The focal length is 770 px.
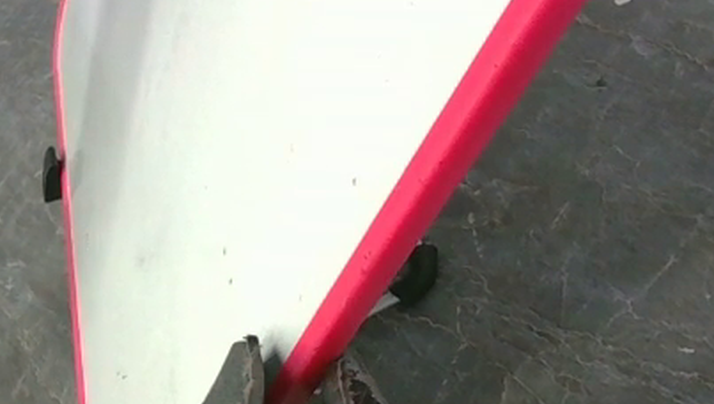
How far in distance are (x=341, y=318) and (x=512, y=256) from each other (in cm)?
17.3

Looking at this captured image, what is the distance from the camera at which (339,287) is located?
0.398 ft

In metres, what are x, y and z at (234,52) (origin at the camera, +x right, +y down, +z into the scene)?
(-0.028, -0.034, 0.179)

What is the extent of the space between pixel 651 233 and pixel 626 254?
1.1cm

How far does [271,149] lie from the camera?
0.15 m

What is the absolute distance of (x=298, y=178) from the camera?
14.0 centimetres

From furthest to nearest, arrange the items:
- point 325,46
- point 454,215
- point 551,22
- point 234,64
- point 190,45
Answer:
point 454,215, point 190,45, point 234,64, point 325,46, point 551,22

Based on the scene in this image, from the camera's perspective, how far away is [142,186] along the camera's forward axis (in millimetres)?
240

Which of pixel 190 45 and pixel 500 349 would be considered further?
pixel 500 349

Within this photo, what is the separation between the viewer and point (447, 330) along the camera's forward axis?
27.9 cm

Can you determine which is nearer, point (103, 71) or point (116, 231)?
point (116, 231)

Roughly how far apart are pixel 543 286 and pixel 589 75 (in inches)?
3.62

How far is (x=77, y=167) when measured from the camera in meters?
0.35

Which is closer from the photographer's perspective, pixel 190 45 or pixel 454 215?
pixel 190 45

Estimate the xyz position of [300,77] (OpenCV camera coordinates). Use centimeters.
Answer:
(-1.1, -2.3, 14.4)

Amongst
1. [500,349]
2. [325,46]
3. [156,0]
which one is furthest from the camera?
[500,349]

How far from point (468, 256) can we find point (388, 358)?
4.9cm

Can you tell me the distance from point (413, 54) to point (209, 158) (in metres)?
0.09

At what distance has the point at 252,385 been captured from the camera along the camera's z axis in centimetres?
11.7

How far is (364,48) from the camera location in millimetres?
124

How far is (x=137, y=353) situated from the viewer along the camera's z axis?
23.0cm

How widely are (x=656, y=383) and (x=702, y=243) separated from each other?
0.05m

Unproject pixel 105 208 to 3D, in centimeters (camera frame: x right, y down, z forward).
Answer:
(-9.6, 0.2, 28.6)
